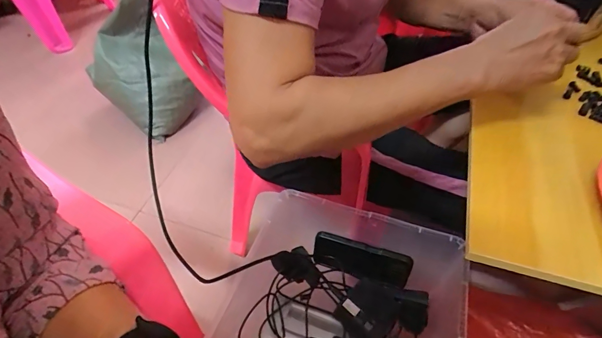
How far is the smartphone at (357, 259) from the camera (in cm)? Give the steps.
Edge pixels: (314, 247), (410, 274)
Actual size parallel to the image plane ~ 17.0 cm
Size in the image = sqrt((410 - 314)**2 + (274 - 247)**2) = 100 px
Focal length ~ 360 px
Distance = focal length * actual size / size in the image = 360 * 17.0 / 100 = 61.2 cm
